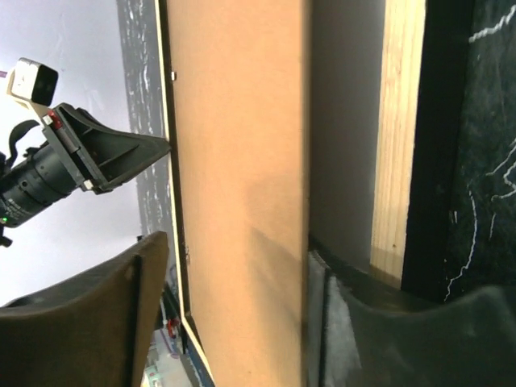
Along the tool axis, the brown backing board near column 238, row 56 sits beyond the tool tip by 4.2 in.
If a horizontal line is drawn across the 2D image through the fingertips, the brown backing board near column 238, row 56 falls above it.
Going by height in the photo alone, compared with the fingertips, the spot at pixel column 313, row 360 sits lower.
